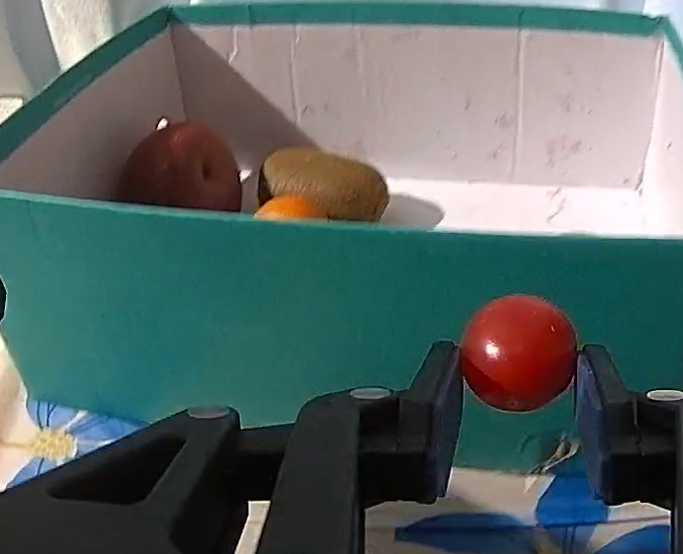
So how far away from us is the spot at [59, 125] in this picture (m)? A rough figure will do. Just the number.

0.33

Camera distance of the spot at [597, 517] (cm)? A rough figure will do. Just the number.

24

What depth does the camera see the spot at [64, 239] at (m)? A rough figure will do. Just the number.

0.24

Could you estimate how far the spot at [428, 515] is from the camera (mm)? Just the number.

251

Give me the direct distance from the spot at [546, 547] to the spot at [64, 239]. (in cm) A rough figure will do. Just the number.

19

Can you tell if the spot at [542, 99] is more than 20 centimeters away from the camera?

yes

